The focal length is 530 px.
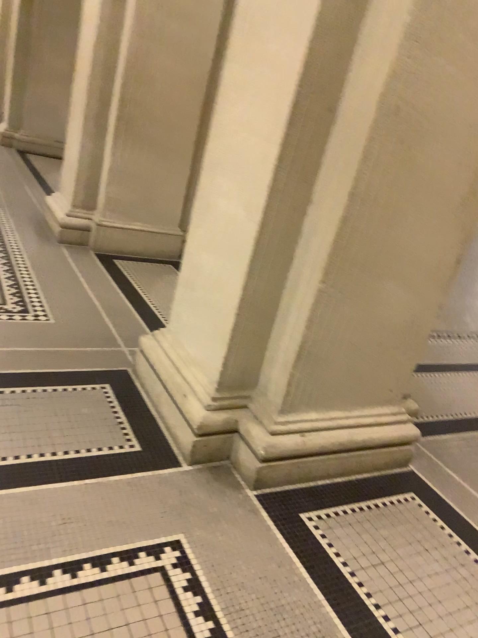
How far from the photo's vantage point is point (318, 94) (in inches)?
66.9

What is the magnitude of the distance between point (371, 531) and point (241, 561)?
0.54m

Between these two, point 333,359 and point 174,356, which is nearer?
point 333,359

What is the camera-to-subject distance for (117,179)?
399 centimetres

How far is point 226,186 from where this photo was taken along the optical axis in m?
1.98

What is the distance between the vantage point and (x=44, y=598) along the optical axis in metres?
1.34

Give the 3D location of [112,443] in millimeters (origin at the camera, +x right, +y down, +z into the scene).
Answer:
(-470, 490, 1977)

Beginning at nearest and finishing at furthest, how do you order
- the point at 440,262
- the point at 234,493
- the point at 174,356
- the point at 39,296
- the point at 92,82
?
the point at 234,493 < the point at 440,262 < the point at 174,356 < the point at 39,296 < the point at 92,82

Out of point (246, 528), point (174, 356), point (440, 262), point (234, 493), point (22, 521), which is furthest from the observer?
point (174, 356)

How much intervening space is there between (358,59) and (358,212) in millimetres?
462

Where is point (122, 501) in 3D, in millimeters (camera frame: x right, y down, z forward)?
(-378, 613, 1723)

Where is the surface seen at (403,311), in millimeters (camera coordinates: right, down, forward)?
(641, -2, 2059)

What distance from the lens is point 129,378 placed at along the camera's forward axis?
8.01ft

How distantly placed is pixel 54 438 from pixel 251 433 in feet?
2.35

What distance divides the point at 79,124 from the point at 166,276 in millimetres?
1305

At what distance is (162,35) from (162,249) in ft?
5.07

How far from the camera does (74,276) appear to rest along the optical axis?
11.5ft

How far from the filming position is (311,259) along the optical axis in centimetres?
182

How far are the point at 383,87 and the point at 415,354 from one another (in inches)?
42.4

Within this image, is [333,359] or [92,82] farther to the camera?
[92,82]

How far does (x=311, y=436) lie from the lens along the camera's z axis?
2031 mm

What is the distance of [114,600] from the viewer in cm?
138

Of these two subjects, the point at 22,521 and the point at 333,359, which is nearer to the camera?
the point at 22,521
